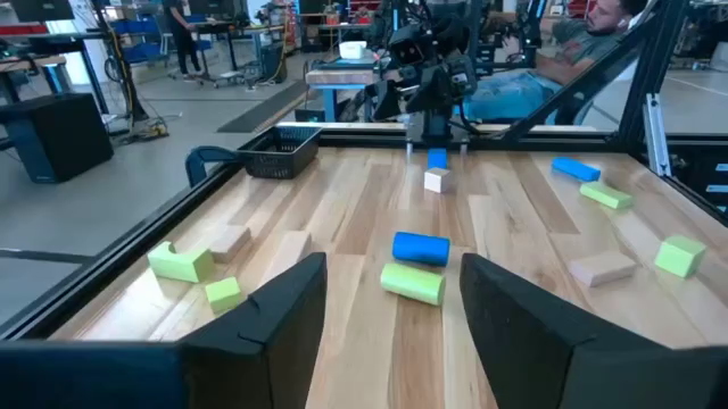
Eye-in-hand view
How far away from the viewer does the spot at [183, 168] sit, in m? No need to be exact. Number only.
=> 3.05
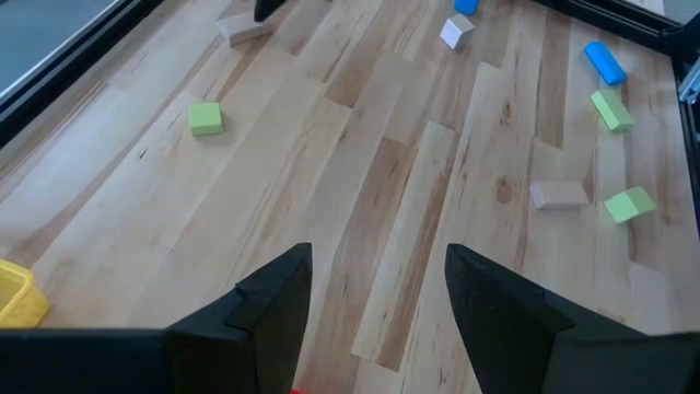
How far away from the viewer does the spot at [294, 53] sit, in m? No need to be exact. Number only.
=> 0.45
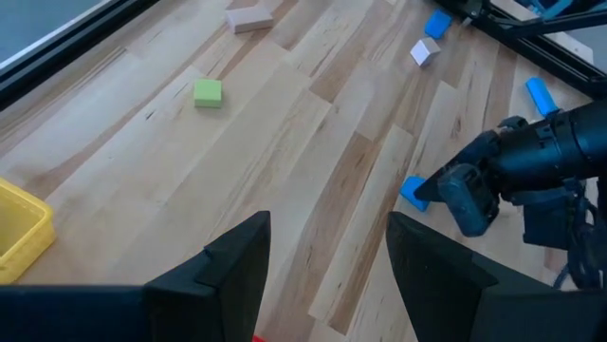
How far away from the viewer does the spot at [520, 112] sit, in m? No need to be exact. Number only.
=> 0.54
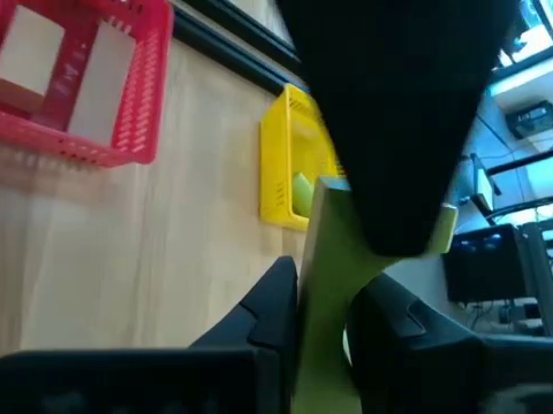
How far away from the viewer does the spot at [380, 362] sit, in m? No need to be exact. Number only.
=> 0.07
